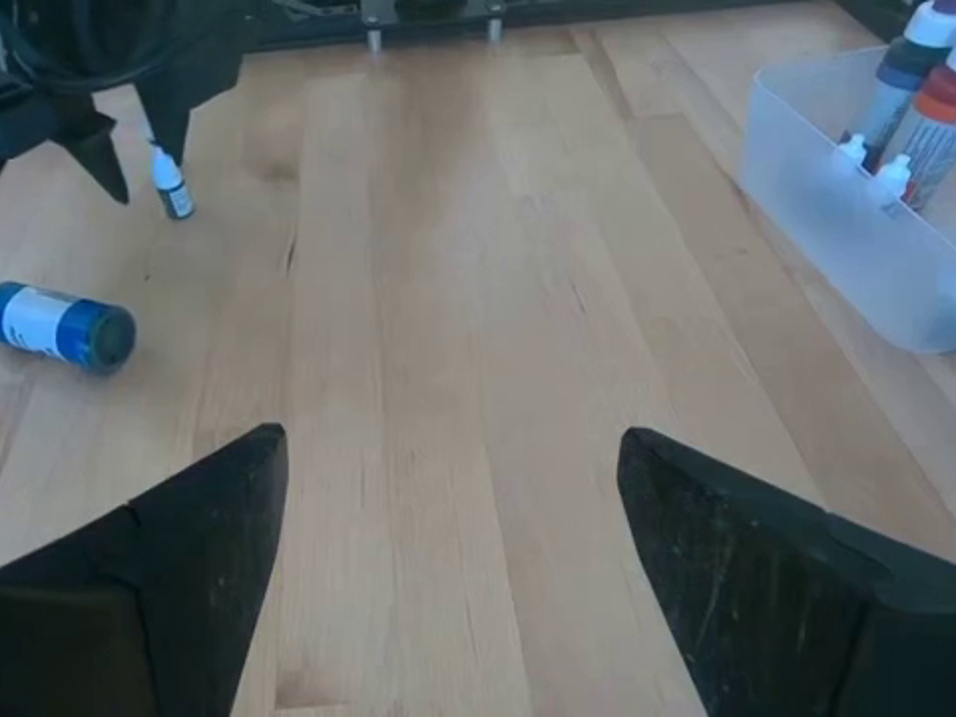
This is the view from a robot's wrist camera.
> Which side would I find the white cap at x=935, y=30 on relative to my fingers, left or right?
right
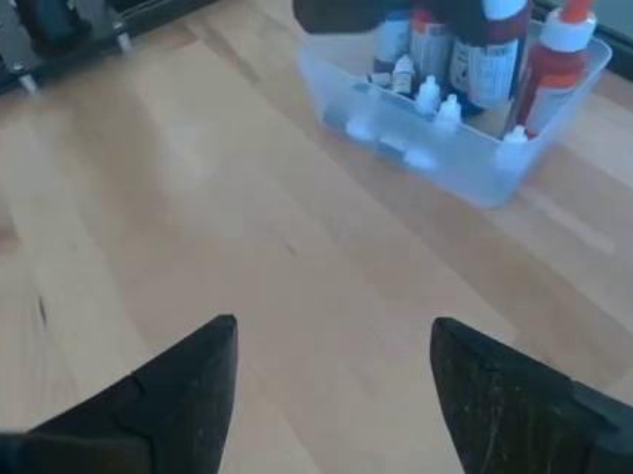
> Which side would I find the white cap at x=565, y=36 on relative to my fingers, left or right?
right
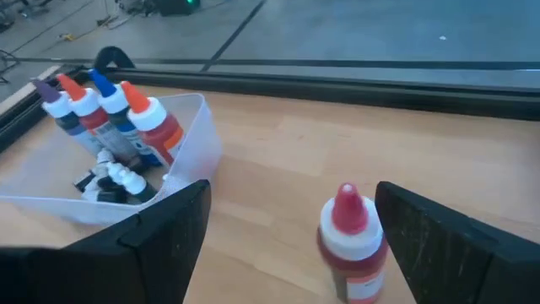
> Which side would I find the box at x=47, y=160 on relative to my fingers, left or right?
left
